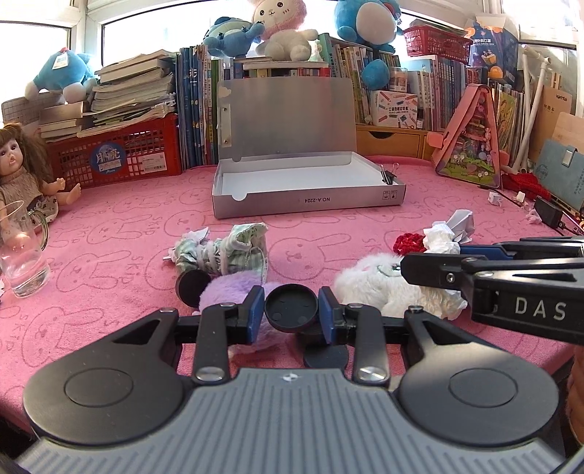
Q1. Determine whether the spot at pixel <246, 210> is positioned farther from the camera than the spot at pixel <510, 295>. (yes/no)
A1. Yes

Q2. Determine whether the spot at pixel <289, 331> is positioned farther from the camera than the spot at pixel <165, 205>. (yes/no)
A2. No

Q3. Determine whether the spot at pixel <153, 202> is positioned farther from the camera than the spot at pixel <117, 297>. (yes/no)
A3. Yes

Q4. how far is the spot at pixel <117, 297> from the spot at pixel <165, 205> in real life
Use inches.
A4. 9.0

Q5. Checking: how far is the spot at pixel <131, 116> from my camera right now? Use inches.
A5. 18.6

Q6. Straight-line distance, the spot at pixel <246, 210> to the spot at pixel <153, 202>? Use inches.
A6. 7.7

